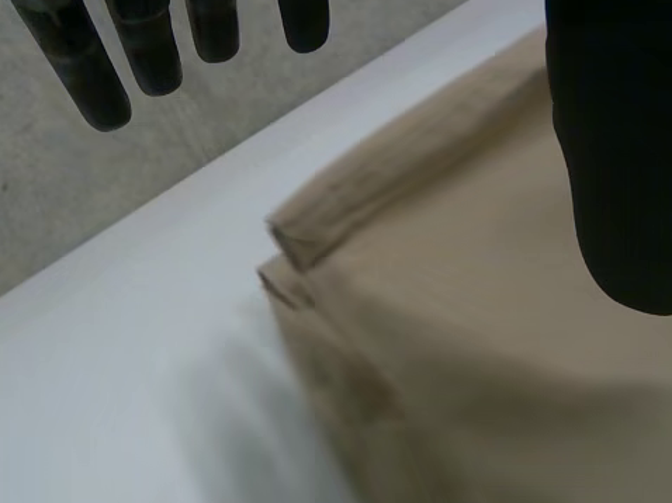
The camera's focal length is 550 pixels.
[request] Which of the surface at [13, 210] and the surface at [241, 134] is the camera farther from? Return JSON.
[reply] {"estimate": "surface at [241, 134]"}
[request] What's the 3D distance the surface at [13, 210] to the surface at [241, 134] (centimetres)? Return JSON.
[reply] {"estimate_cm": 28}
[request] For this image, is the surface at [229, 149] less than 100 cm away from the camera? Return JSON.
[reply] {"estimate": true}
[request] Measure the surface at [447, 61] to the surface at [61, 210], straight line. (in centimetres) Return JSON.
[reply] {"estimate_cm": 48}
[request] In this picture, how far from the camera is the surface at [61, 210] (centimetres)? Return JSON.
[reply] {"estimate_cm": 63}
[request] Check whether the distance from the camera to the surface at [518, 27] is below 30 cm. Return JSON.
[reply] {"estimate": false}
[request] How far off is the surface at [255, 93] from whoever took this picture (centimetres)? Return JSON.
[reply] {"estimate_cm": 71}
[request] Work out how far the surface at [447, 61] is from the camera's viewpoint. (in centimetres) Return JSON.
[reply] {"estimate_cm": 64}
